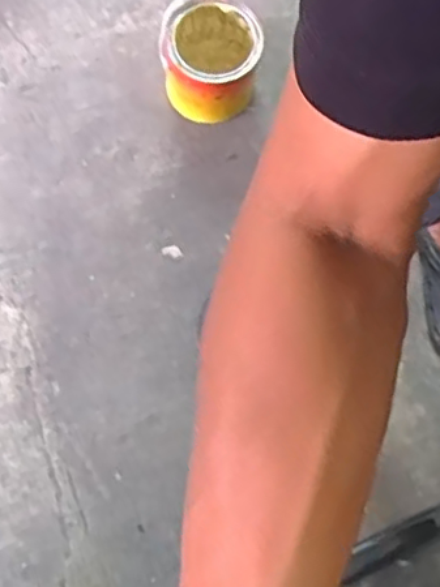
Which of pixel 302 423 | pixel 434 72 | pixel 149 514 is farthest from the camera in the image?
pixel 149 514

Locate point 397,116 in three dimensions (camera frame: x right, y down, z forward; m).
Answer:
(0.058, -0.058, 0.249)

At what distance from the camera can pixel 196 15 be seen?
4.181 feet

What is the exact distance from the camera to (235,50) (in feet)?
4.316

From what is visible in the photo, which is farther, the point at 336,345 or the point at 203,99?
the point at 203,99

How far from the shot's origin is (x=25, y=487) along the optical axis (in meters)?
1.199

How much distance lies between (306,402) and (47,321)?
99.3cm

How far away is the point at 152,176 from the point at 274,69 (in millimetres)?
320

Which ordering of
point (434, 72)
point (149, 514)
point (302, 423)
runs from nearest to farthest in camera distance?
point (434, 72) → point (302, 423) → point (149, 514)

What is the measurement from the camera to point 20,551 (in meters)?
1.181

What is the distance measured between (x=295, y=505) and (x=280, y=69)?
1.209m

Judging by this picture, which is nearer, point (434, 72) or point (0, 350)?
point (434, 72)

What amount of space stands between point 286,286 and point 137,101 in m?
1.113

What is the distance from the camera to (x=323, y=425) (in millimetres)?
295

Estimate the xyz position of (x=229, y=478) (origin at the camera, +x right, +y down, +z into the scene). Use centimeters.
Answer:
(0.3, 6.8, 29.4)

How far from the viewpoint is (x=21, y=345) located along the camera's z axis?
48.67 inches

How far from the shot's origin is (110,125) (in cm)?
131.5

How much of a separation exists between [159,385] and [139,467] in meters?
0.128

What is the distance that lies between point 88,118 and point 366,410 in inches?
44.04

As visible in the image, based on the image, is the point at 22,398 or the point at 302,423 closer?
the point at 302,423

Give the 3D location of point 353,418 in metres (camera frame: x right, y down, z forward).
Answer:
(0.051, 0.047, 0.301)

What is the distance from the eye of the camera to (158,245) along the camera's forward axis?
4.200 feet

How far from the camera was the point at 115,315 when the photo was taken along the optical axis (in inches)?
49.75
